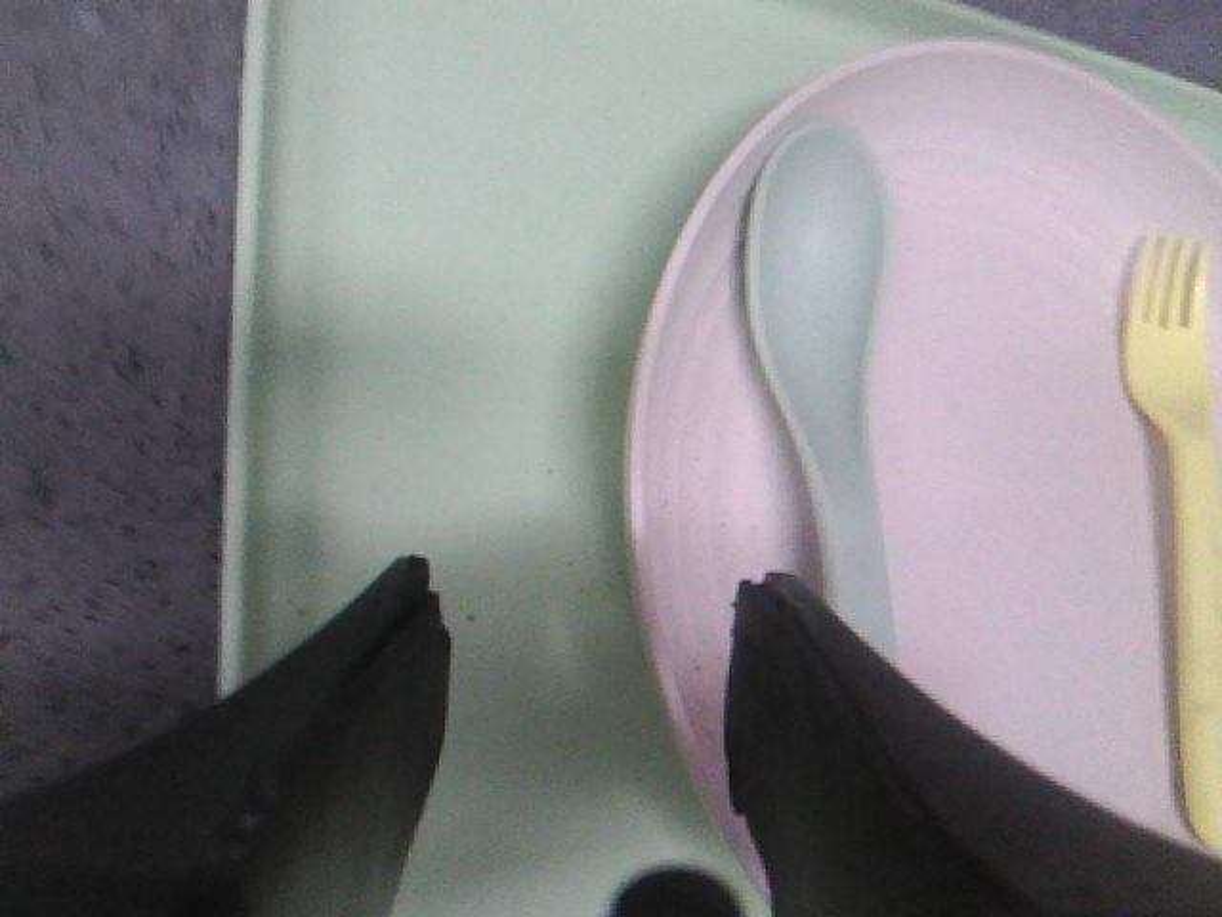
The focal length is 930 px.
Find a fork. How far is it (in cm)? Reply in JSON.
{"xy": [1165, 325], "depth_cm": 26.1}
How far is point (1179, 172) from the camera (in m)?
0.25
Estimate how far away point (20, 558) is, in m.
0.15
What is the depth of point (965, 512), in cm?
22.6
